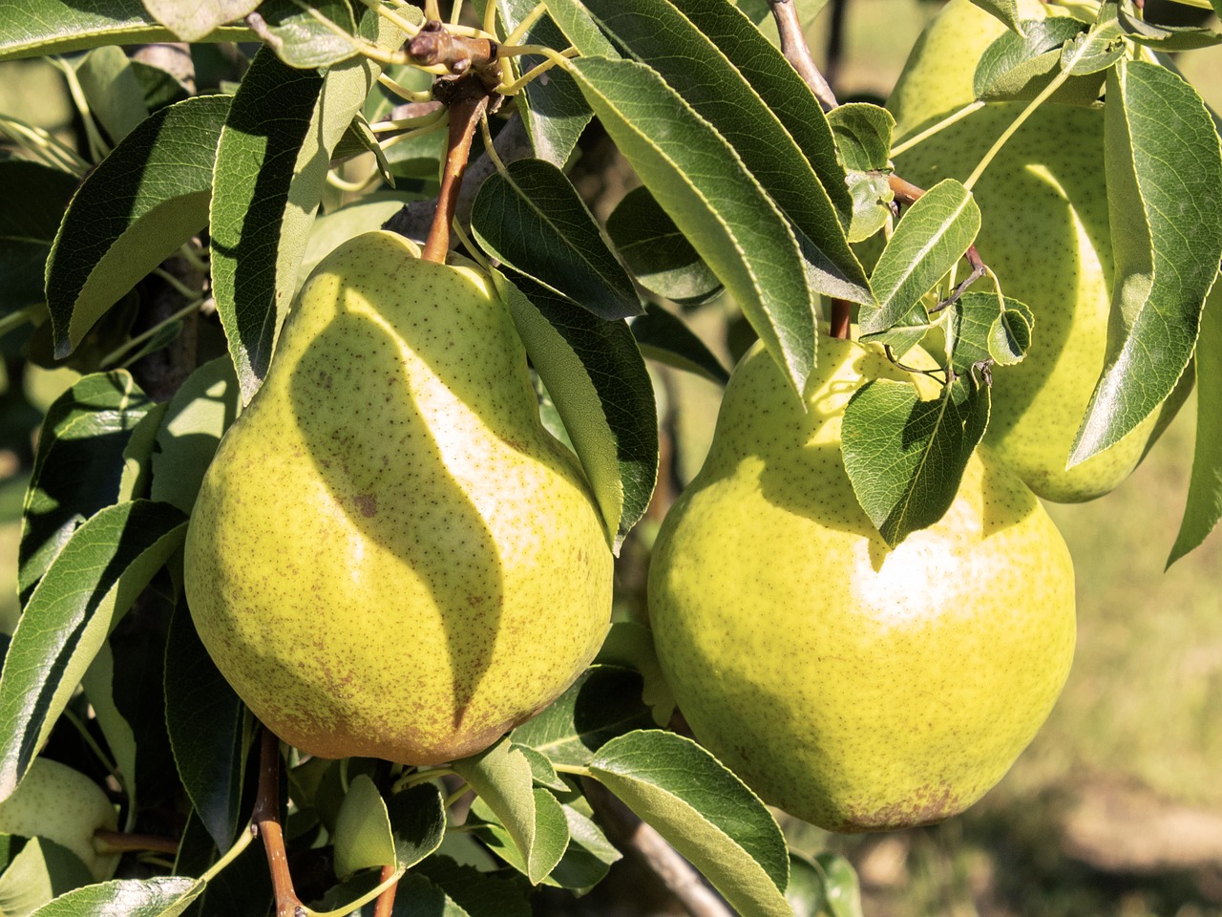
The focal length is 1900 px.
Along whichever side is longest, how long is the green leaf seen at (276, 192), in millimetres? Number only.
73

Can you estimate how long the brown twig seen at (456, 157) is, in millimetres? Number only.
35

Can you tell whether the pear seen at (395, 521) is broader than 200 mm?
No

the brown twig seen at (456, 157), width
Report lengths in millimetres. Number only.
4

